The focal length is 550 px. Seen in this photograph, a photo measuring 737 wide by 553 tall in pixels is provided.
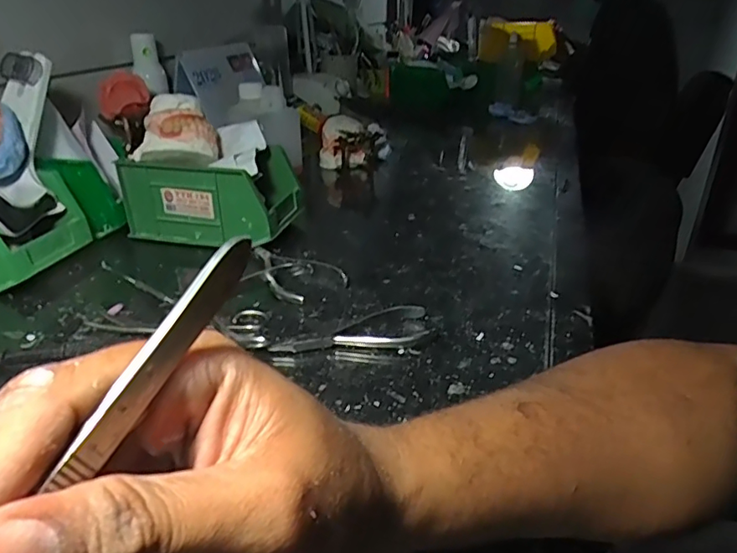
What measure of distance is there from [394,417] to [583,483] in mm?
142

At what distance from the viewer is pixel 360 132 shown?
810 millimetres

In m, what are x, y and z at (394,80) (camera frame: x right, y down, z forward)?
(0.069, -0.515, 1.433)

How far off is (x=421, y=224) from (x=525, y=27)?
3.266 feet

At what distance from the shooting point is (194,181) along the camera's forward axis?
1.828 feet

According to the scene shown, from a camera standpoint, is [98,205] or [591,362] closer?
[591,362]

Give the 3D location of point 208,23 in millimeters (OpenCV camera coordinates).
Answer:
(-313, -498, 1073)

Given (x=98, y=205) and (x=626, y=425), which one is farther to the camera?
(x=98, y=205)

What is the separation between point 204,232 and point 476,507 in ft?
1.49

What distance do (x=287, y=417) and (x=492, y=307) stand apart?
335 mm

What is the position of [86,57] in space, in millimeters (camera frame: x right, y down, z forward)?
(-431, -335, 835)

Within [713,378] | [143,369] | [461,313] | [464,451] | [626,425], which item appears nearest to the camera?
[143,369]

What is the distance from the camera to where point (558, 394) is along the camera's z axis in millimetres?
243

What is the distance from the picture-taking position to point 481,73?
1.37 metres

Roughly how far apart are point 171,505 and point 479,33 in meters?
1.65

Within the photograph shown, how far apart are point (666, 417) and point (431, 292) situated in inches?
10.04

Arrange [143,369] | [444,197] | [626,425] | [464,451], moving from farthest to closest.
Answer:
[444,197], [626,425], [464,451], [143,369]

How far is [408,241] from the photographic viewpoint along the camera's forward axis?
1.941ft

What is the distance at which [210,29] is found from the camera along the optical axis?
42.95 inches

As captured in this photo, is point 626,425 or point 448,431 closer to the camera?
point 448,431

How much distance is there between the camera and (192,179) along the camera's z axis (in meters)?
0.56

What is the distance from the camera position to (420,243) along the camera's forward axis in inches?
23.22

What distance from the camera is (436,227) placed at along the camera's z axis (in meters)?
0.62
